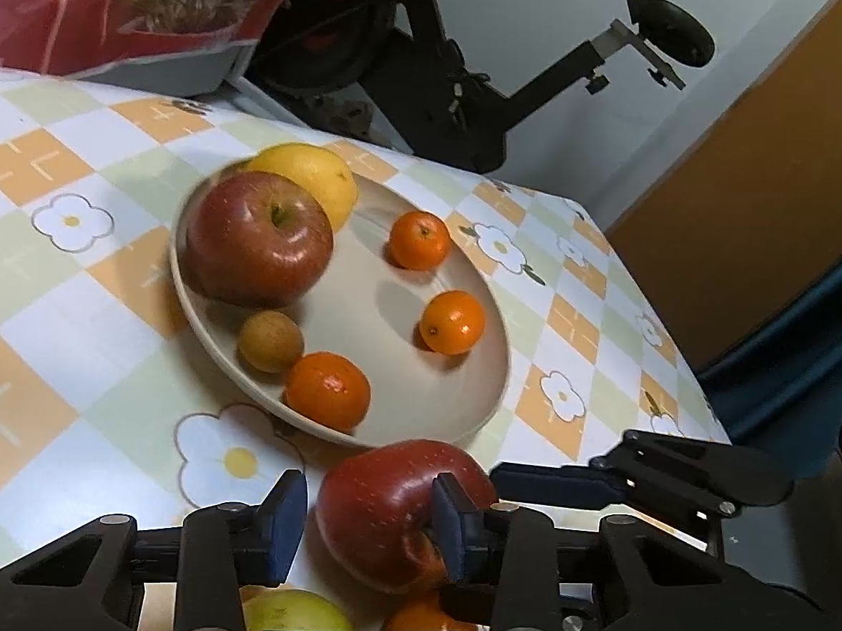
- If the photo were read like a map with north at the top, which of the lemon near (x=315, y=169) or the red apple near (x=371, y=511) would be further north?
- The lemon
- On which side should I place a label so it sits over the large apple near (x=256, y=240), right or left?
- Left
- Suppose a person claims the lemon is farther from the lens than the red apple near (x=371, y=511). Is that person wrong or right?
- Right
